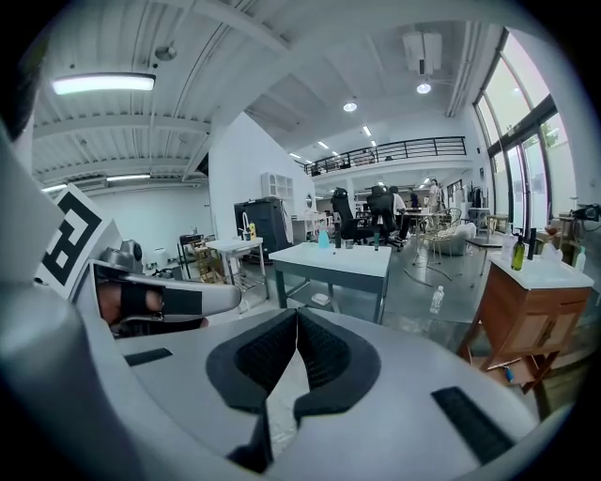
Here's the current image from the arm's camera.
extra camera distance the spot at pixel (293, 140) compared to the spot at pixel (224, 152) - 4.94 metres
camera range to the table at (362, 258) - 0.70 metres
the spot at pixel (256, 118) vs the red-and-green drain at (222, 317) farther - not visible
